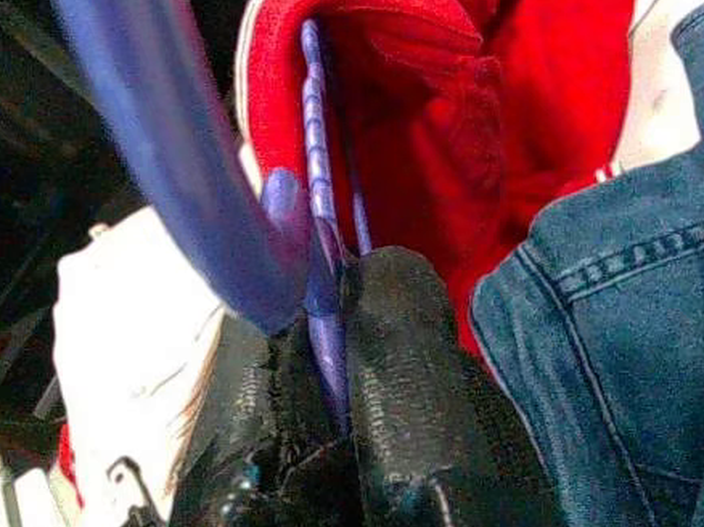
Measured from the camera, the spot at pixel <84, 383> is 36 cm away.
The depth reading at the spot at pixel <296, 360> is 7 cm.
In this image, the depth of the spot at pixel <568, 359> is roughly 22 cm.
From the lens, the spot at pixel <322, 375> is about 7 cm away.
